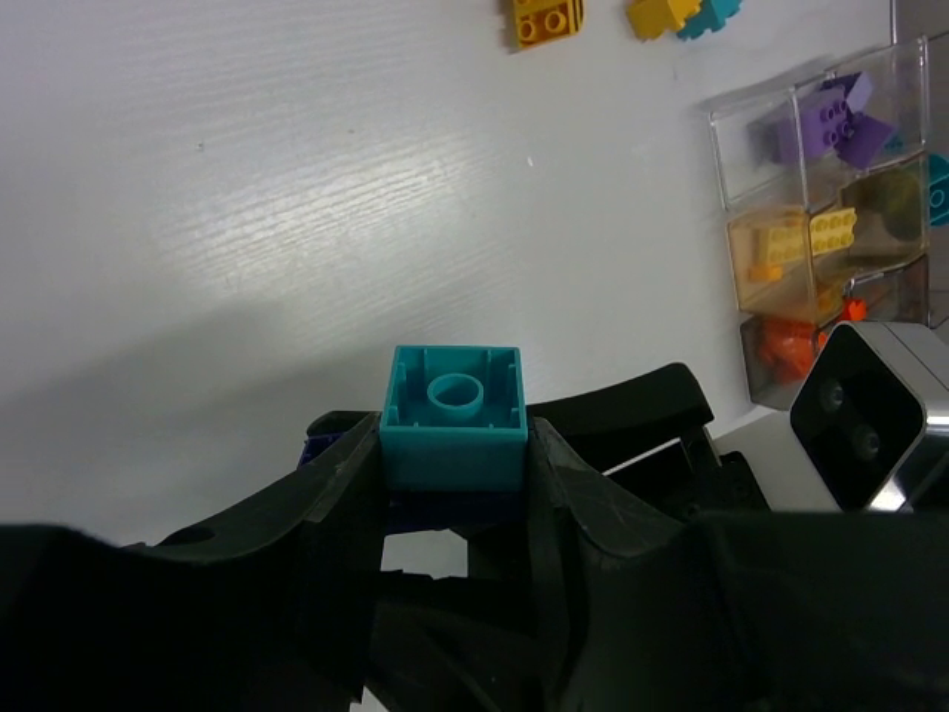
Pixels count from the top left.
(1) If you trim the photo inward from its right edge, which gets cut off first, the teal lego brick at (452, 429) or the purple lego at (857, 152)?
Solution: the purple lego
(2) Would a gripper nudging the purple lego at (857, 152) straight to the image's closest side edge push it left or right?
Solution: right
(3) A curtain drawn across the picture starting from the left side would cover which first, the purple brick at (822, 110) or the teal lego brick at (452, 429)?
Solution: the teal lego brick
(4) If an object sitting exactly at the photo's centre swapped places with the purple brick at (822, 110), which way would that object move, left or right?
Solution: right
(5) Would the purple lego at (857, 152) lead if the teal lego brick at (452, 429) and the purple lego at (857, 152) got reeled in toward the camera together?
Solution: no
